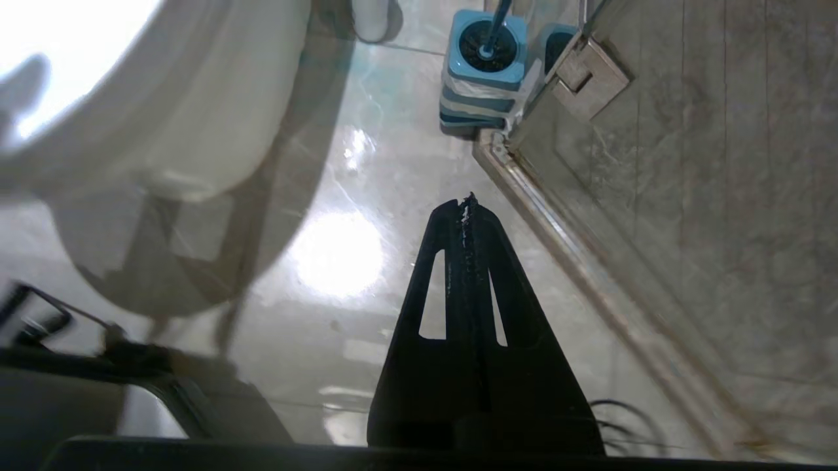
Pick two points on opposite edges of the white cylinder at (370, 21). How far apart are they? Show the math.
Real size ≈ 5.3 cm
Opposite edges: (353, 21), (387, 21)
Apparent size = 387 - 353 = 34 px
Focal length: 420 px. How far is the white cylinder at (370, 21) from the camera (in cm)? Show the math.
Distance from the camera = focal length · real size / apparent size = 420 · 5.3 / 34 = 65.5 cm
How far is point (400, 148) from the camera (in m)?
0.670
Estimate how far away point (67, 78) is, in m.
0.233
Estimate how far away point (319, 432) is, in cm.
57.2
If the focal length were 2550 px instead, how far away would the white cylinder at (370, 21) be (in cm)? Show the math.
Distance from the camera = focal length · real size / apparent size = 2550 · 5.3 / 34 = 397.5 cm
